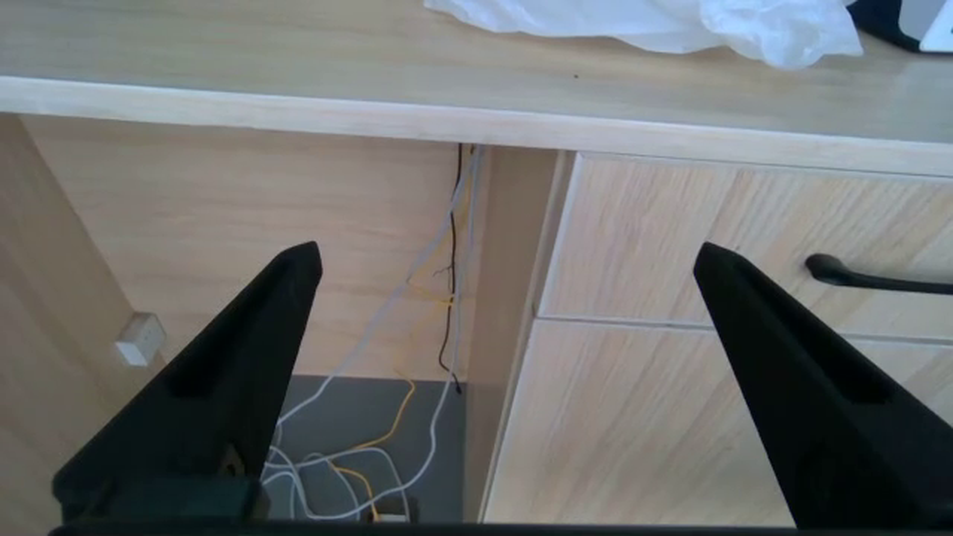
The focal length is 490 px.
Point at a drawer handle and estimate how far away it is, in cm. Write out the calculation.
Location: (828, 270)
Edge pixels: (806, 264), (925, 293)
Apparent span = √((925 − 806)² + (293 − 264)²) = 122 px
Physical span ≈ 7.0 cm
Depth = focal length × physical span / apparent span = 490 × 7.0 / 122 = 28.1 cm
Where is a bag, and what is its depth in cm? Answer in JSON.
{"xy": [782, 32], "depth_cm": 24.7}
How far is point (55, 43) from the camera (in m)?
0.254
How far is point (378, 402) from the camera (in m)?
1.141
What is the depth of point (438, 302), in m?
1.004
